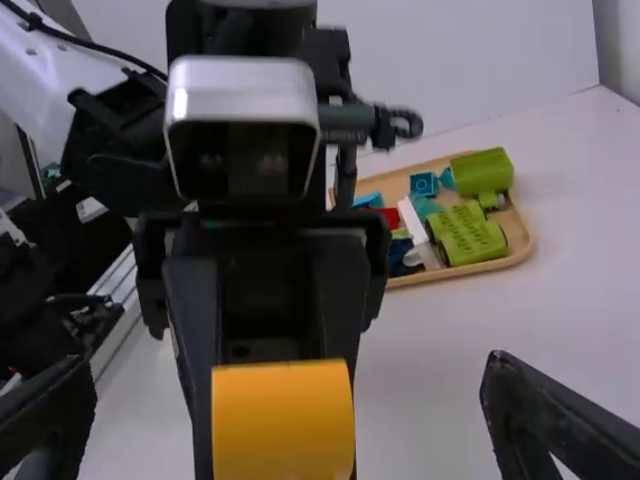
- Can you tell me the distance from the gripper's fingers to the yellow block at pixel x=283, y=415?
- 0.8 centimeters
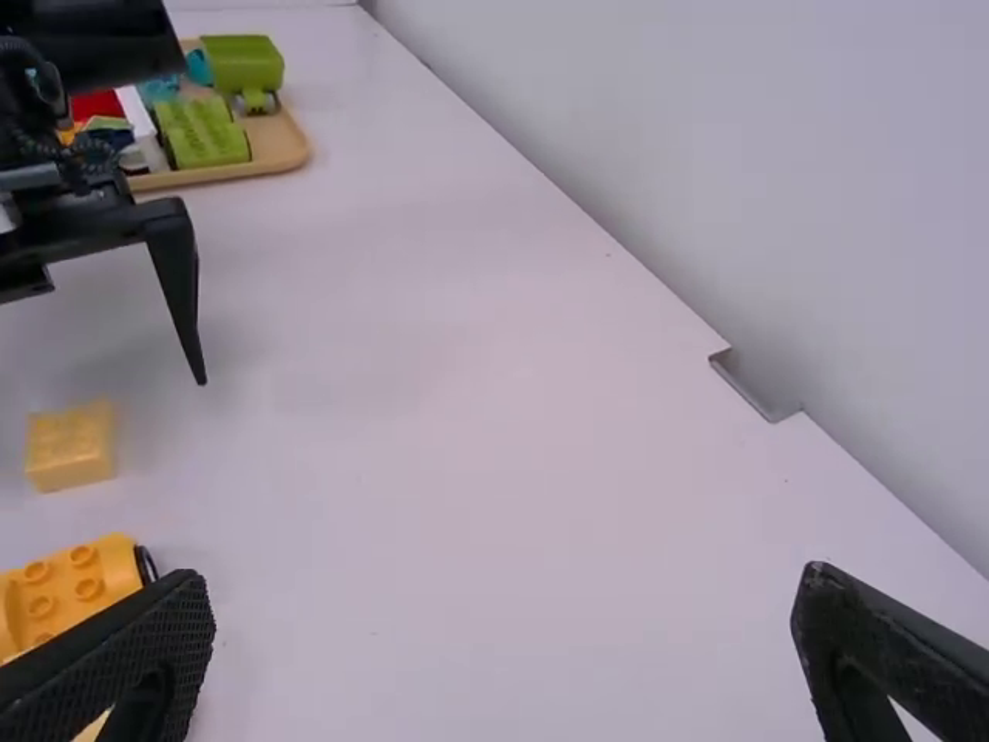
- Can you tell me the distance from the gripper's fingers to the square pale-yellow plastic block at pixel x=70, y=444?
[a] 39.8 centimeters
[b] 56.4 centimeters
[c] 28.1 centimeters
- c
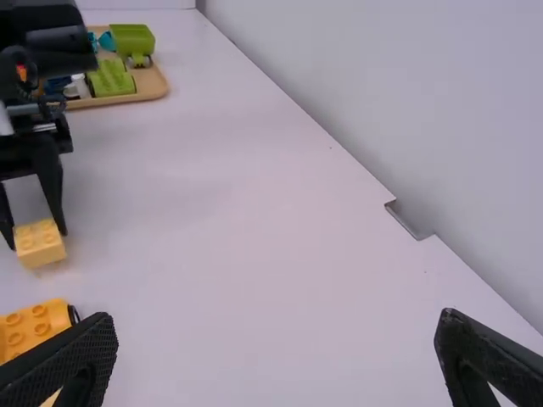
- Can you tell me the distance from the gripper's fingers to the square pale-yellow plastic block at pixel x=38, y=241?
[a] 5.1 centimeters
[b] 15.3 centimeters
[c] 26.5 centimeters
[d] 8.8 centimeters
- c
